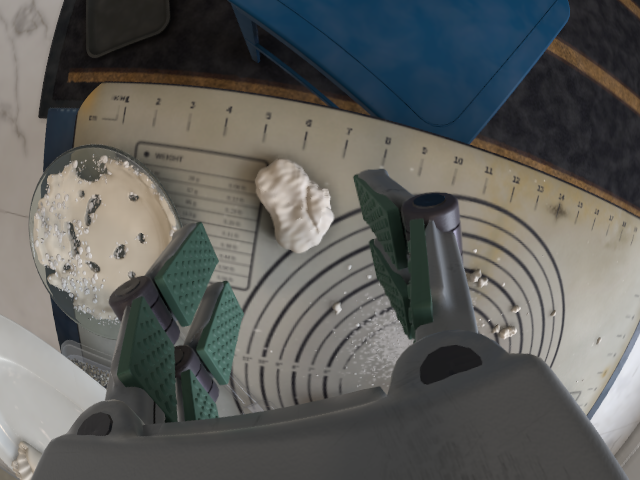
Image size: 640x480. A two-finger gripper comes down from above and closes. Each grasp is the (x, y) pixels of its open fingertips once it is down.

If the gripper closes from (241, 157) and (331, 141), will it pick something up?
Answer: No

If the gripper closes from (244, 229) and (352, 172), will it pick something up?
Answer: Yes

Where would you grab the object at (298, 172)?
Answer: [[254, 220], [343, 182]]

